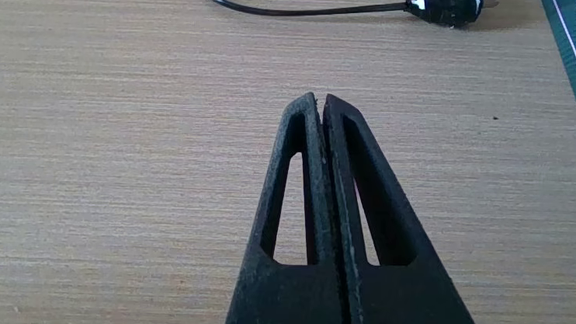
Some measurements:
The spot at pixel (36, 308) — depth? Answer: 0.224 m
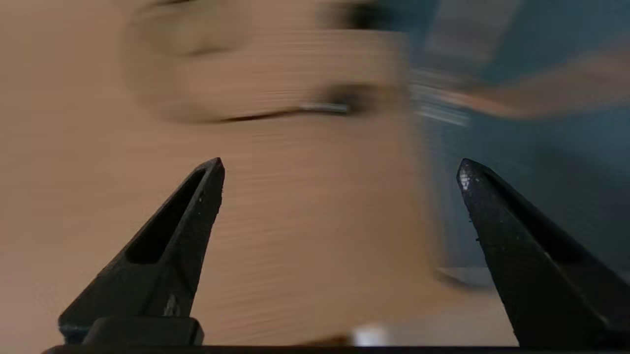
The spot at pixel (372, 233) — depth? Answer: 0.292 m
